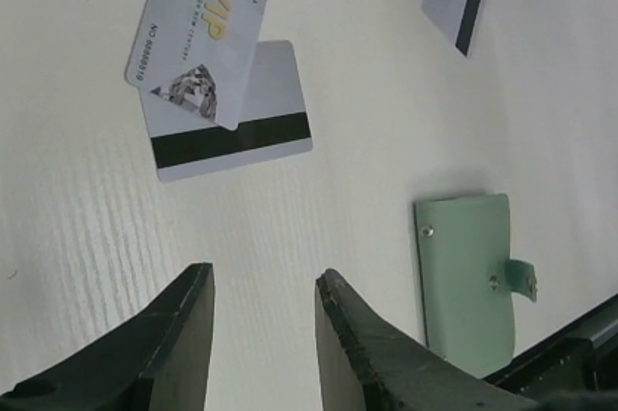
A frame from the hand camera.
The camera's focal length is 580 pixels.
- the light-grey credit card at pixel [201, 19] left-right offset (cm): left: 2.6
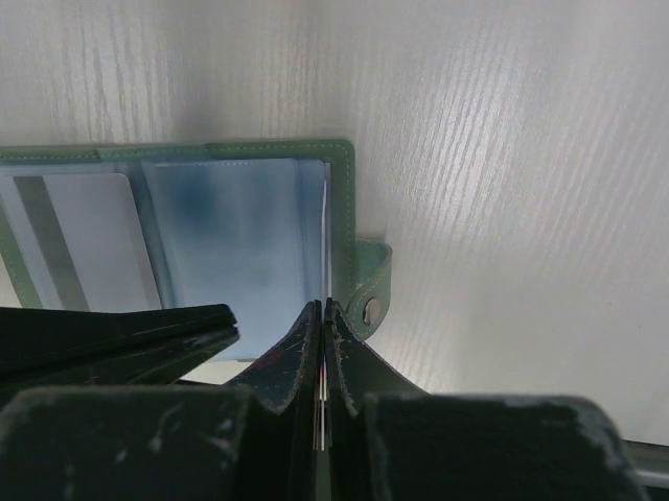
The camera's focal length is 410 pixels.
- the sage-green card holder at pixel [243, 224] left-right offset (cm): left: 3.3
